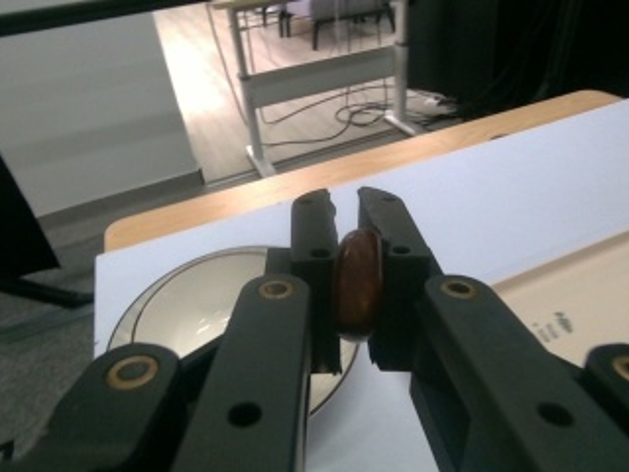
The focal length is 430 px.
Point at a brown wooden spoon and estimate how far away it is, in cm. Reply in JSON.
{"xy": [360, 282], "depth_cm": 8.5}
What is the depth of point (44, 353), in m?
1.207
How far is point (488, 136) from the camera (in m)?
0.616
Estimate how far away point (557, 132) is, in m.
0.558
